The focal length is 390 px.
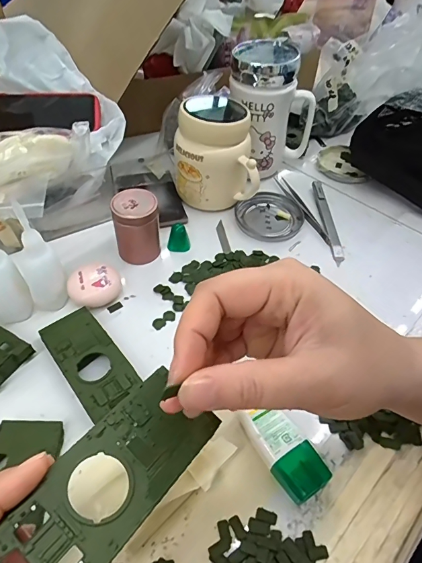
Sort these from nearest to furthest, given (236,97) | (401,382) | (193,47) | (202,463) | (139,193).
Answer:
(401,382) → (202,463) → (139,193) → (236,97) → (193,47)

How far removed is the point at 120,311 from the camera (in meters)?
0.370

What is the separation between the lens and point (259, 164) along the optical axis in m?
0.486

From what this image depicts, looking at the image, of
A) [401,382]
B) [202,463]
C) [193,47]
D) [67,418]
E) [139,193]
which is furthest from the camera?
[193,47]

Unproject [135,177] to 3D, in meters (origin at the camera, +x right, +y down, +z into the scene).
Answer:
(-0.095, -0.131, 0.491)

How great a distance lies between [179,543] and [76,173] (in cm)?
32.9

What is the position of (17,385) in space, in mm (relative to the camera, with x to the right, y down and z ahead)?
(-156, 84, 314)

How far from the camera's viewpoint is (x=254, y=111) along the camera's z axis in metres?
0.436

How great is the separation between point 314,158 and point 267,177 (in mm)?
85

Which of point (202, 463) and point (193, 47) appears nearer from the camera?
point (202, 463)

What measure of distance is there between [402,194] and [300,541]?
1.305ft

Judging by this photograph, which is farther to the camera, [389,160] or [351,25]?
[351,25]

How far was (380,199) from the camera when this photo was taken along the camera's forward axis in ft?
1.605

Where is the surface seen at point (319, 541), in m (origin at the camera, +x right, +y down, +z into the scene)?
(0.072, 0.172, 0.257)

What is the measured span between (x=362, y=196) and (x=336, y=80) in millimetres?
169

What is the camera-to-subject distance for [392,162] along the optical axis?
1.543 ft

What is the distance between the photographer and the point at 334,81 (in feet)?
1.737

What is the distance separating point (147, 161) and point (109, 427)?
419 millimetres

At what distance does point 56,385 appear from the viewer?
12.52 inches

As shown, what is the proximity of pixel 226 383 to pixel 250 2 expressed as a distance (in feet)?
2.977

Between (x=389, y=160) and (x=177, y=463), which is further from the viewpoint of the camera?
(x=389, y=160)

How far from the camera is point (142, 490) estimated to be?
0.175 meters

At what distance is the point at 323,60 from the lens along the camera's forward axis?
60.7 cm
